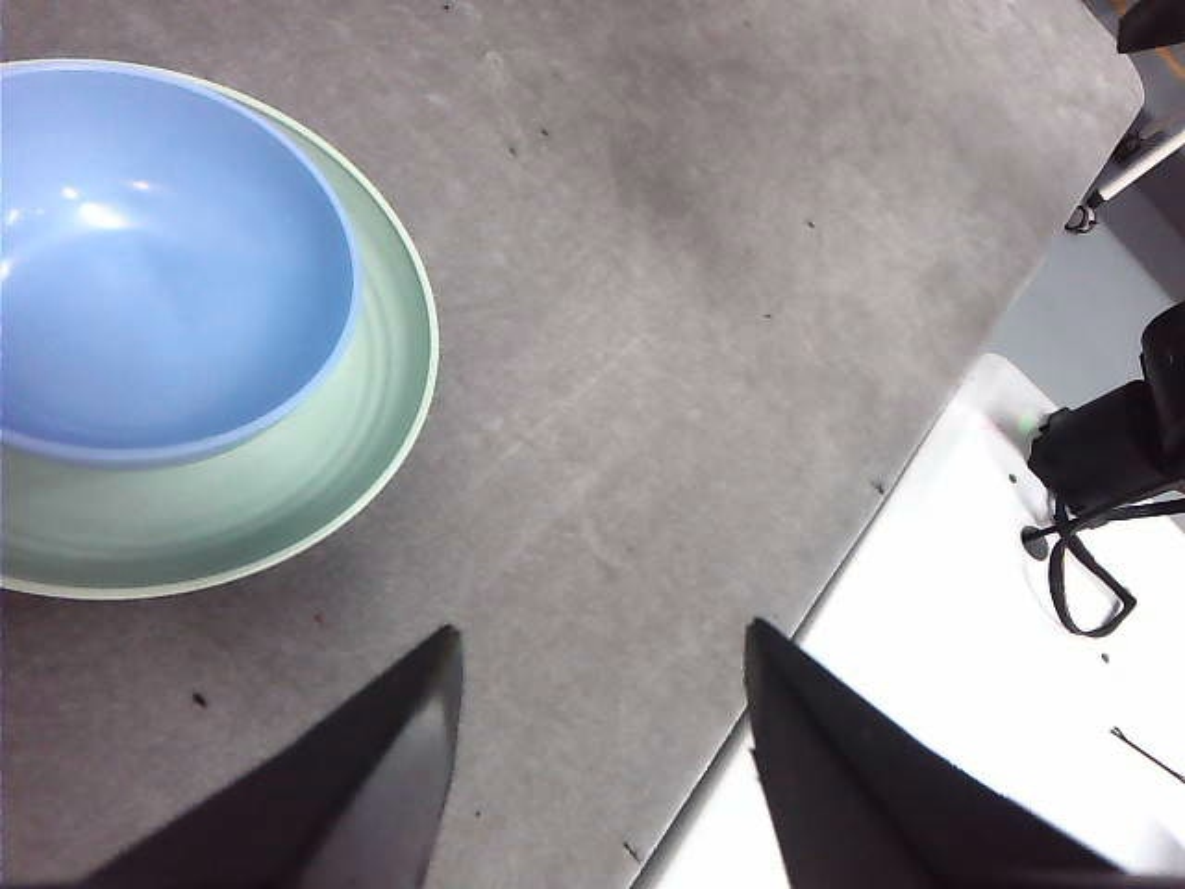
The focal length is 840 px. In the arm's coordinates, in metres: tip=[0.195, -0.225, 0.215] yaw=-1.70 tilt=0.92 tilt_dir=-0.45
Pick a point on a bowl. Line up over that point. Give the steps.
Bowl: pixel (158, 260)
Going straight down, the gripper lands at: (391, 795)
Gap right in the image ≈ -0.104 m
Gap up in the image ≈ 0.161 m
Image right, in the arm's axes = (cos(yaw), sin(yaw)) = (cos(-1.70), sin(-1.70)) = (-0.129, -0.992)
Image up, in the arm's axes = (-sin(yaw), cos(yaw)) = (0.992, -0.129)
Move = gap right × image right + gap up × image up = -0.104 × (-0.129, -0.992) + 0.161 × (0.992, -0.129) = (0.173, 0.082) m
Goal = tip + move = (0.195, -0.225) + (0.173, 0.082) = (0.368, -0.143) m
Distance to move = √(0.173² + 0.082²) = 0.191 m
Lined up before moving (within 0.02 m)? 0.191 ≥ 0.02, so no
